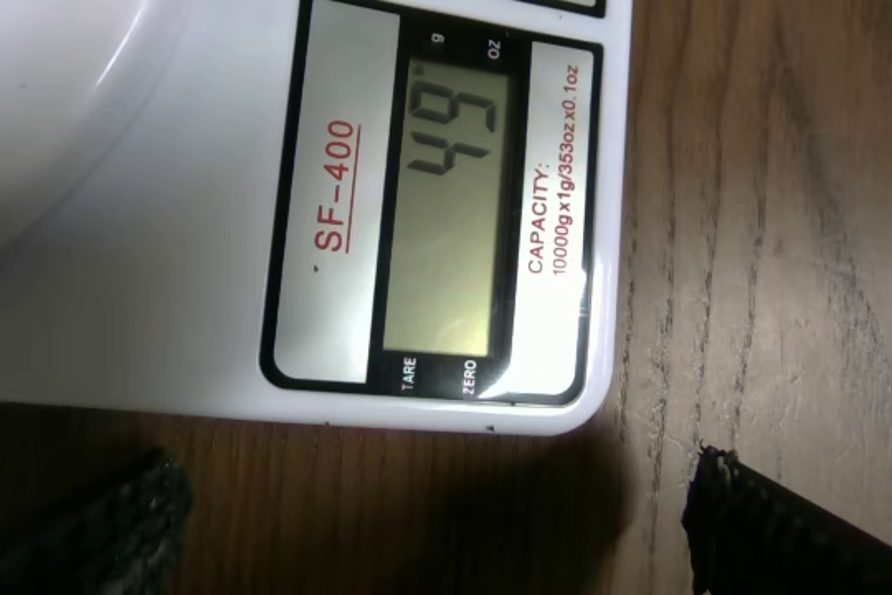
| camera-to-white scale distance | 9.0 centimeters |
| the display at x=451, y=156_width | 1.9 centimeters |
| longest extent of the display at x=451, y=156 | 5.2 centimeters |
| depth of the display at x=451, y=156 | 9.7 centimeters |
